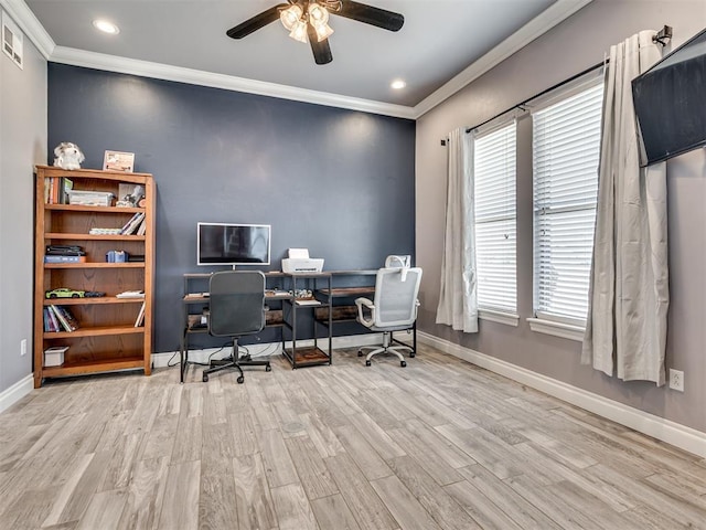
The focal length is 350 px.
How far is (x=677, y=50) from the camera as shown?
1715mm

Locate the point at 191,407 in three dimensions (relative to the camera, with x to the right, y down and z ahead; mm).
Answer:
(-1187, 1049, 2570)

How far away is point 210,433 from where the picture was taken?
2186mm

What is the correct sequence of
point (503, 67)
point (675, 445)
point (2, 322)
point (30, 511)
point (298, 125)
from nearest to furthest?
point (30, 511) < point (675, 445) < point (2, 322) < point (503, 67) < point (298, 125)

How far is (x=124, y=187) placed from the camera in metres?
3.36

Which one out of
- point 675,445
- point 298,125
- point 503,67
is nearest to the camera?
point 675,445

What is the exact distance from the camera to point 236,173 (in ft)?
12.7

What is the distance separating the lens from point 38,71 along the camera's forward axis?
120 inches

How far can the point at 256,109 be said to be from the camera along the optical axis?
12.9 feet

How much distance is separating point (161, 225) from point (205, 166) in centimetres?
78

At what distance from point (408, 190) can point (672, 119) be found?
2990 mm

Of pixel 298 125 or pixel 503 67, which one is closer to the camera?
pixel 503 67

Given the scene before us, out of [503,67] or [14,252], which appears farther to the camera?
[503,67]

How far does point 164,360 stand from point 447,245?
10.4 ft

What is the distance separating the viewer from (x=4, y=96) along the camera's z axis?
8.41 ft

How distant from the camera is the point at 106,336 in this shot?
341 cm

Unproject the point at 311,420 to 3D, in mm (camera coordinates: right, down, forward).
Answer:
(-281, 1053, 2377)

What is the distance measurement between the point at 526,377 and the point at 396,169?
9.45ft

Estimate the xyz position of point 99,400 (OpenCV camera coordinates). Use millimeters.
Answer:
(-1953, 1042, 2699)

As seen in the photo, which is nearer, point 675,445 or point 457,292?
point 675,445

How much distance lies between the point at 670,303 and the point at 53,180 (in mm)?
4627

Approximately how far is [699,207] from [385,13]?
83.6 inches

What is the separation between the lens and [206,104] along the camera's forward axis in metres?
3.74
